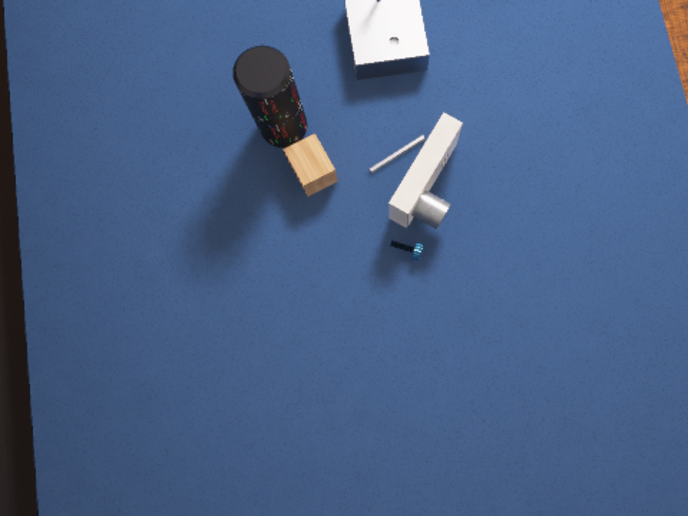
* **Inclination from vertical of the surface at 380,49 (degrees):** 89 deg
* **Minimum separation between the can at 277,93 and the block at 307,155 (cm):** 1.3 centimetres
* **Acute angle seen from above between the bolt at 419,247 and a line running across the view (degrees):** 19 deg
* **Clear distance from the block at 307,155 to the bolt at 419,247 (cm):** 9.0 centimetres
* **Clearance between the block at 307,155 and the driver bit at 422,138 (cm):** 3.7 centimetres
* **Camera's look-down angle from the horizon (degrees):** 78 deg
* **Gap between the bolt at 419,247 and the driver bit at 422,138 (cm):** 8.0 centimetres
